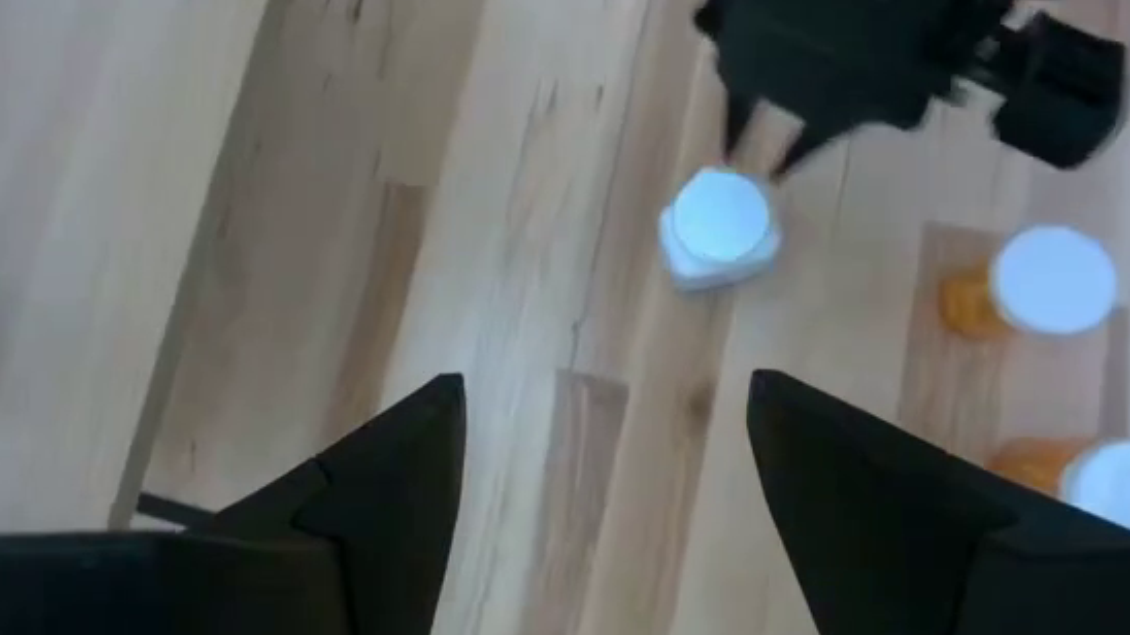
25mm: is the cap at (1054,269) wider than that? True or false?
True.
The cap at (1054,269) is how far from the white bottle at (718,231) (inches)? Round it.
Looks like 5in.
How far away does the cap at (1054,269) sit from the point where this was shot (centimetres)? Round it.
Estimated at 27cm.
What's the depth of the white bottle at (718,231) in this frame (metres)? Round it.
The depth is 0.28m.
